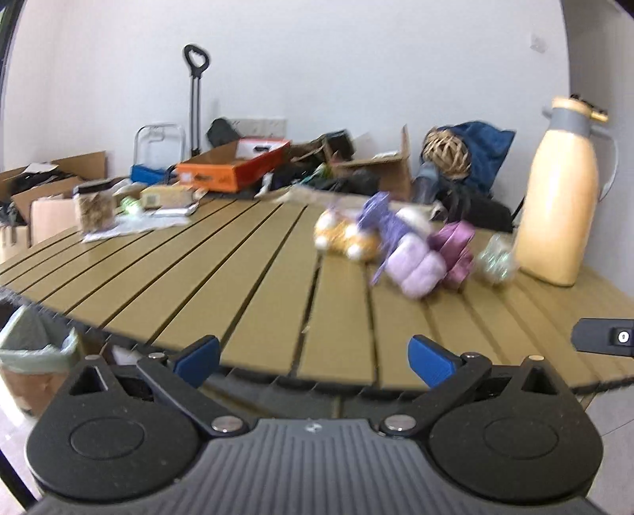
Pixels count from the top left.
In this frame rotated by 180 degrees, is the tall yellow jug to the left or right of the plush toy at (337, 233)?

Left

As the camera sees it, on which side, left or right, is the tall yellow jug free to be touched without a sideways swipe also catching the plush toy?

Right

